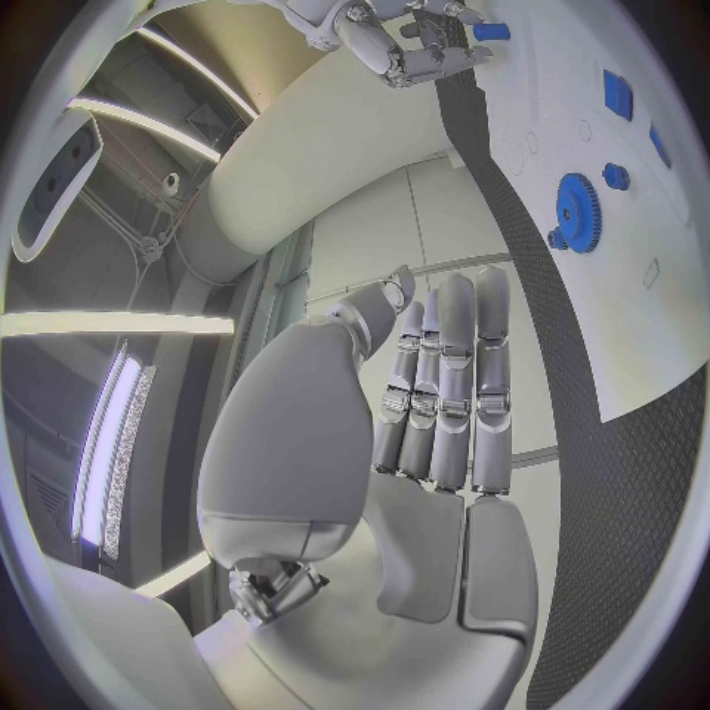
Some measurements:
Seen from the camera, the surface at (447, 224) lies at a depth of 1.088 m.
In terms of distance to the camera, between the surface at (515, 286) and the surface at (231, 198) the larger belongs to the surface at (231, 198).
The real-world distance between the surface at (212, 420) and the surface at (515, 286) is approximately 2.052 m.
